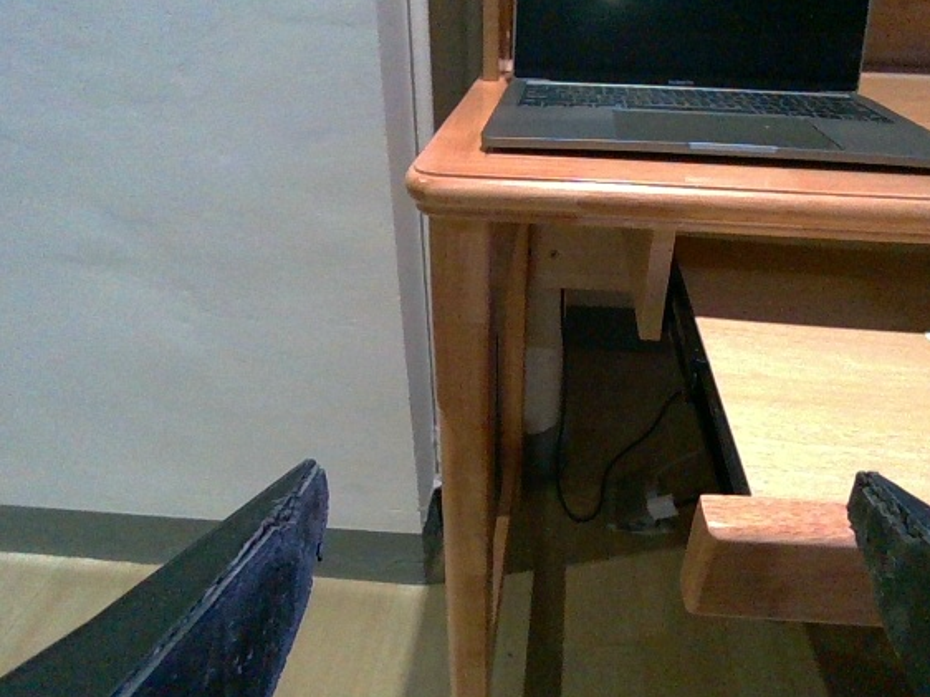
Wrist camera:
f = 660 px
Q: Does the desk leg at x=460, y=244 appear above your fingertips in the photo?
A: Yep.
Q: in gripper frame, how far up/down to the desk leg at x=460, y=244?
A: 7.2 cm down.
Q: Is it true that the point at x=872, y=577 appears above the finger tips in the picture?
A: Nope.
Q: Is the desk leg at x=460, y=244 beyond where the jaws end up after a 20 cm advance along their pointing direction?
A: Yep.
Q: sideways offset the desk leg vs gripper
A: 4.9 cm to the left.
